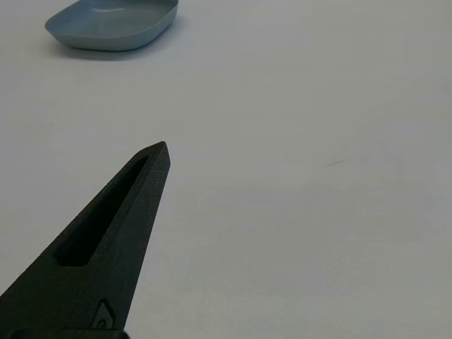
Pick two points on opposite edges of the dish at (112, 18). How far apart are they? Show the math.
True size ≈ 14.5 cm
Opposite edges: (44, 23), (173, 19)
Apparent size = sqrt((173 - 44)^2 + (23 - 19)^2) = 129 px
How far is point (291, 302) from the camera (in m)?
0.243
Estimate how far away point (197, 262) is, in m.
0.261
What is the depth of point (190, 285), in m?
0.250
